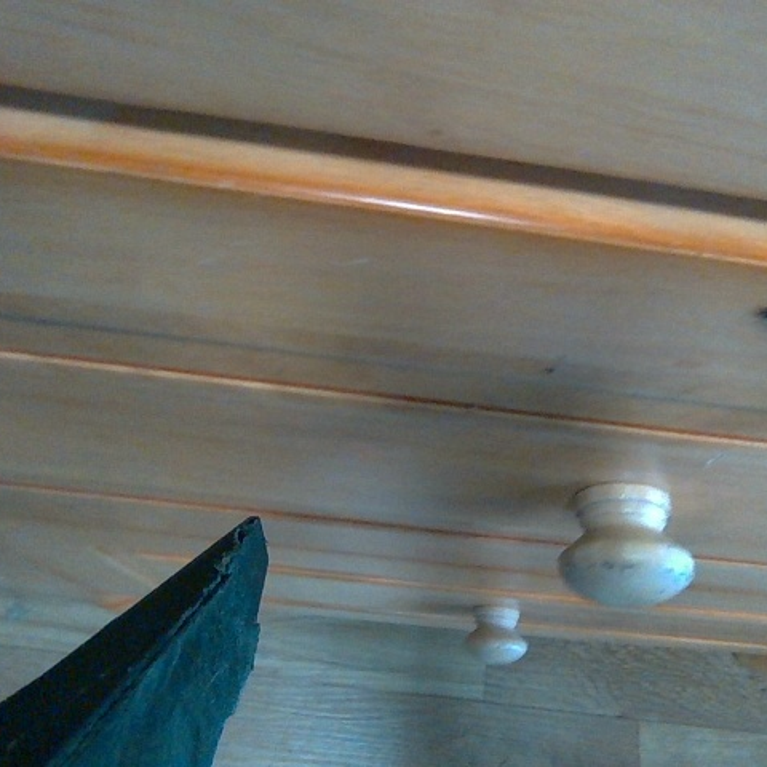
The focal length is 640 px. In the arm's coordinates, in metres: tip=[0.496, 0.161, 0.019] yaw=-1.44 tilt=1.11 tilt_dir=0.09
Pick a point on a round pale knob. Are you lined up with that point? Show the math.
Round pale knob: pixel (625, 545)
Going straight down, the gripper lands at: (425, 739)
Offset right in the picture: about 0.021 m
Offset up in the picture: about 0.002 m
Picture right, in the arm's axes = (cos(yaw), sin(yaw)) = (cos(-1.44), sin(-1.44)) = (0.130, -0.991)
Picture up, in the arm's axes = (-sin(yaw), cos(yaw)) = (0.991, 0.130)
Move = offset right * picture right + offset up * picture up = 0.021 * (0.130, -0.991) + 0.002 * (0.991, 0.130) = (0.005, -0.021) m
Goal = tip + move = (0.496, 0.161) + (0.005, -0.021) = (0.501, 0.140) m
Length of the move = sqrt(0.005^2 + (-0.021)^2) = 0.022 m
Lined up (within 0.02 m)? 0.022 >= 0.02, so no
